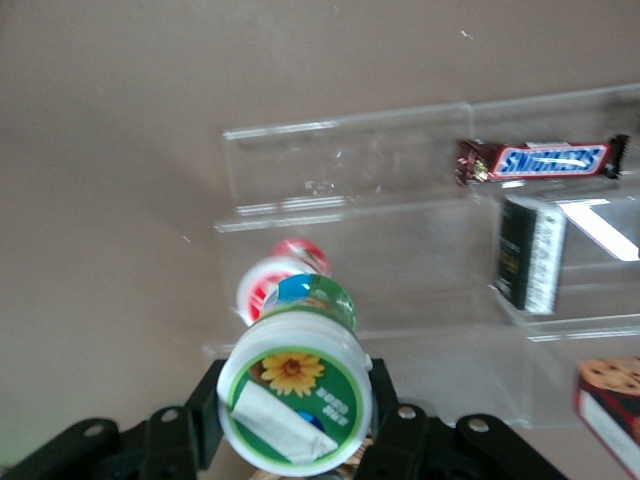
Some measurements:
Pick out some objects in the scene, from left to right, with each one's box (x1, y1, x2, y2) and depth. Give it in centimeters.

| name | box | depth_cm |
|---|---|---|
| clear plastic tiered shelf | [205, 85, 640, 426] | 40.0 |
| red and white canister | [236, 238, 330, 326] | 25.7 |
| Snickers candy bar | [456, 134, 629, 185] | 34.3 |
| red cookie box | [575, 357, 640, 480] | 23.1 |

